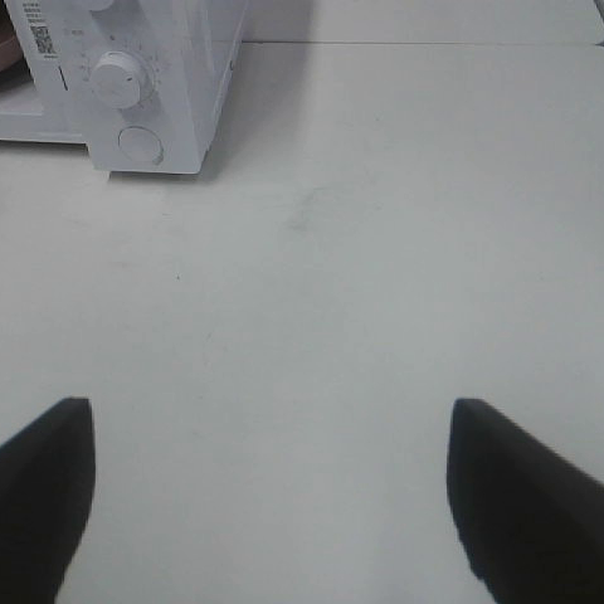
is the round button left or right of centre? left
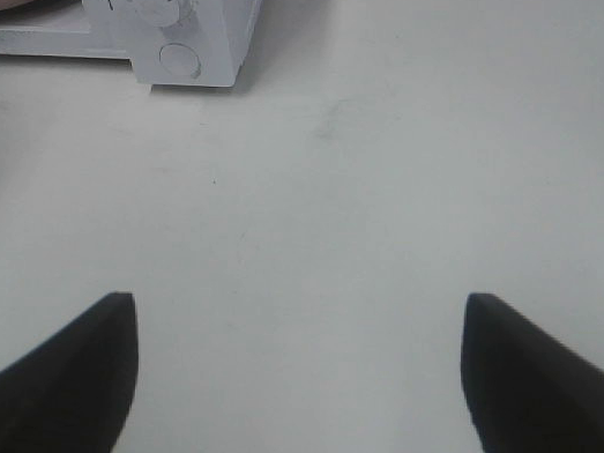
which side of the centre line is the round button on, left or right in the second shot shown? left
